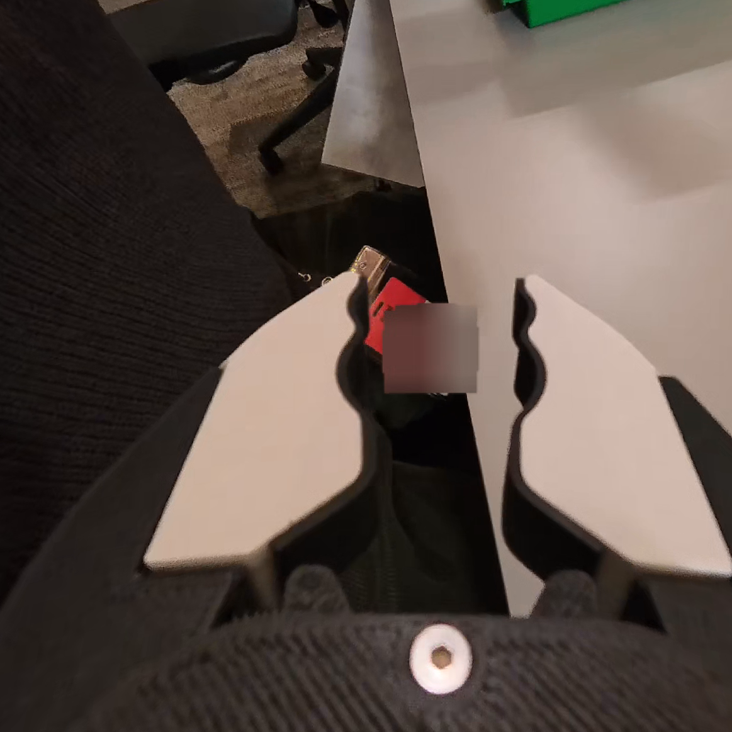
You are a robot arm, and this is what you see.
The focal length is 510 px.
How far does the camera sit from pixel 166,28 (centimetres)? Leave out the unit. 38.7
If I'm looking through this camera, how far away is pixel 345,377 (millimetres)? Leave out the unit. 97
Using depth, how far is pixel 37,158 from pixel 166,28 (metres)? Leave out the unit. 0.255
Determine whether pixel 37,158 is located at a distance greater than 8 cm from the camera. yes
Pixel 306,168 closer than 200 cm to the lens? yes
